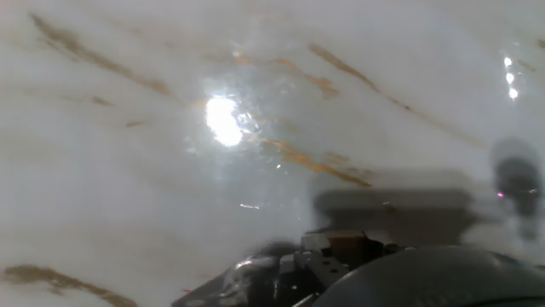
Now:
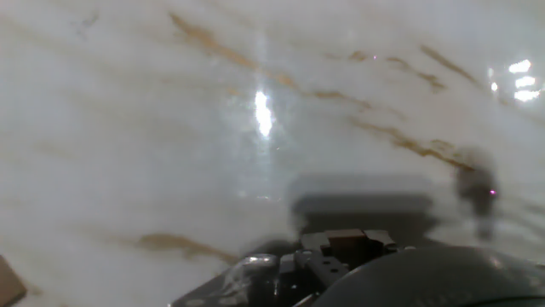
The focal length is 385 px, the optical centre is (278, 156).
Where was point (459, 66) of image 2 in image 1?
[354, 68]
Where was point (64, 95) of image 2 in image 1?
out of view
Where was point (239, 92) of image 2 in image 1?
[108, 102]
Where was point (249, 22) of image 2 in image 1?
[119, 23]
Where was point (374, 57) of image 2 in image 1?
[258, 60]
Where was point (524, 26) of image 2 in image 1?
[429, 21]
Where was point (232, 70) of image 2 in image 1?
[99, 77]
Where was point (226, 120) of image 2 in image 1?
[94, 133]
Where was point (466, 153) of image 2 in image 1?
[363, 166]
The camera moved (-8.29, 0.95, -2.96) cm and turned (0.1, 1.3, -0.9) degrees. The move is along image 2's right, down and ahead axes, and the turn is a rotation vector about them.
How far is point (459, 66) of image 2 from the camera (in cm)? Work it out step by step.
Same point in image 1: (354, 68)
Lens distortion: small
Corrected for the turn = (354, 68) rotated by (-0.1, -1.3, 0.9) degrees = (346, 70)
Parallax in x = 346 - 459 = -113 px
Pixels from centre = 346 - 278 = 68 px
Depth = (focal length × move right - pixels from centre × move ahead) / parallax = (385 × (-8.29) - 68 × (-2.96)) / (-113) = (-3191.65 - (-201.28)) / (-113) = -2990.37 / (-113) = 26.5 cm
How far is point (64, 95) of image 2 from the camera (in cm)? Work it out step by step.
Same point in image 1: out of view, so can't triangulate
Estimated depth ≈ 26.5 cm
